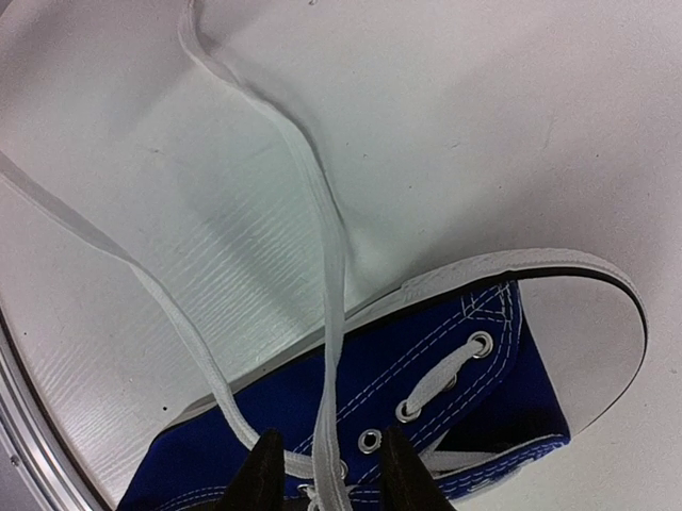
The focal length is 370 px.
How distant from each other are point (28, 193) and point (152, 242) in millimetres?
144

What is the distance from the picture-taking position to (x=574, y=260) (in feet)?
0.380

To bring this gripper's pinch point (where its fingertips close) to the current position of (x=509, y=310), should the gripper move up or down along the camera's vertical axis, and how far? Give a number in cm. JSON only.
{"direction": "up", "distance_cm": 3.3}

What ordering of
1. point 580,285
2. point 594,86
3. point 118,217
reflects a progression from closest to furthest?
point 580,285
point 594,86
point 118,217

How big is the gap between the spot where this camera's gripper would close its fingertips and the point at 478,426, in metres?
0.052

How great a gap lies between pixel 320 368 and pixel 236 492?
2.84 inches

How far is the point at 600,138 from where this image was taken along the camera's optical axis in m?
0.139

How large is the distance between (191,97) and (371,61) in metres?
0.099

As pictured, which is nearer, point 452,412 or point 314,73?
point 452,412

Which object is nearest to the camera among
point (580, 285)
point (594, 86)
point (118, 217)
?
point (580, 285)

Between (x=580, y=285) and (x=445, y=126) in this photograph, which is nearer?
(x=580, y=285)

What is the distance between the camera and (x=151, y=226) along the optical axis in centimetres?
18.5

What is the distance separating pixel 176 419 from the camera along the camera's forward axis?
6.97 inches

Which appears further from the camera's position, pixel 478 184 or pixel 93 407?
pixel 93 407

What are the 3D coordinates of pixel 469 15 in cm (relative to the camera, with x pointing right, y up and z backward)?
(6.9, 12.3, -15.0)

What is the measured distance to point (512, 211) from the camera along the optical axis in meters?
0.149

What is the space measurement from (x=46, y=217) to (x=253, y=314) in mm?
178

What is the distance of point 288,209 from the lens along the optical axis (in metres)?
0.169

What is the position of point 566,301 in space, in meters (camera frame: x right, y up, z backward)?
(0.082, -0.016, -0.111)

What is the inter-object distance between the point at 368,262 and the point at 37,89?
11.75 inches

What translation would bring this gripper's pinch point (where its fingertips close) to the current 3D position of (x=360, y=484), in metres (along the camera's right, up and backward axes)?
(0.007, -0.029, -0.018)

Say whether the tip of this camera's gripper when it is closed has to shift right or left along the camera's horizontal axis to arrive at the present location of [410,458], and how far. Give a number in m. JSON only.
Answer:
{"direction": "right", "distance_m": 0.018}

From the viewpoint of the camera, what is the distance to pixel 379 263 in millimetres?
161

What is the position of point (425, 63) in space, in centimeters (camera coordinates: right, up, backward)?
(4.4, 9.3, -15.5)

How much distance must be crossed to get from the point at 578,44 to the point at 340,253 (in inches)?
6.56

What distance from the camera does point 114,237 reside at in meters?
0.191

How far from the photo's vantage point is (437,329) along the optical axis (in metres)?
0.126
